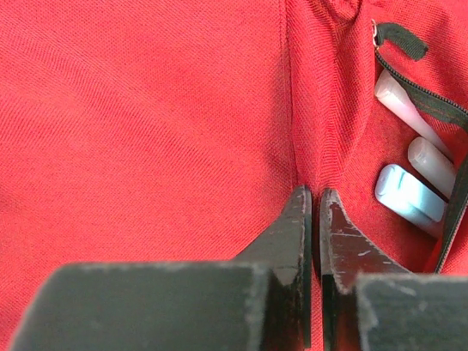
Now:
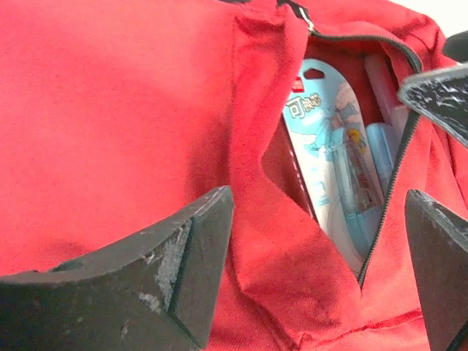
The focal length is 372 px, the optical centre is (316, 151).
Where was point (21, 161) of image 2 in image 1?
[84, 185]
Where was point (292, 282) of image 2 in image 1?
hidden
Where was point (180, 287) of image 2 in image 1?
on the gripper
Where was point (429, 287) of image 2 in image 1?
on the gripper
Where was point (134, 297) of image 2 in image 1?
on the gripper
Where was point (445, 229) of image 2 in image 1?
on the gripper
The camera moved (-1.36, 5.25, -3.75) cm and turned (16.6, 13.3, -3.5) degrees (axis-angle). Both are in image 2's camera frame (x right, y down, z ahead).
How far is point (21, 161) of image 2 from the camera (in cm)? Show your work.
Match in image 1: (84, 185)
Lens distortion: too large to triangulate
Estimated depth ≈ 18.2 cm
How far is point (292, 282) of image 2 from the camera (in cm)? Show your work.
Match in image 1: hidden, so can't triangulate
Estimated depth ≈ 20.0 cm
